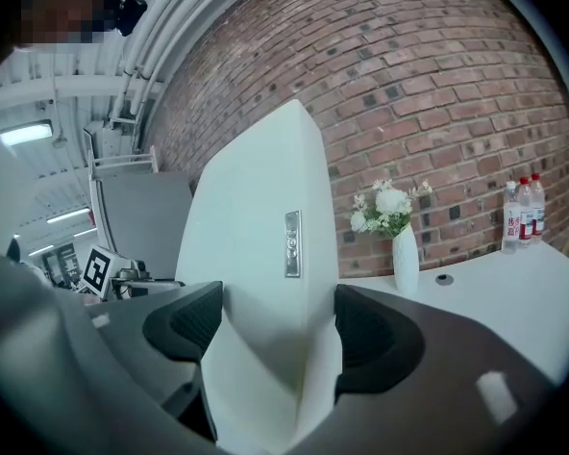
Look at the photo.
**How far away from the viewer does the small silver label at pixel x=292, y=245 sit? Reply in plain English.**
It's roughly 6.0cm from the lens.

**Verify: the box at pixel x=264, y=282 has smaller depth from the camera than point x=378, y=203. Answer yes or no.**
Yes.

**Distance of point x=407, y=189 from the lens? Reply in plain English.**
I'd estimate 36.5cm.

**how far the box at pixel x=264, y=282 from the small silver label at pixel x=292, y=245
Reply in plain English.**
About 2.1cm.

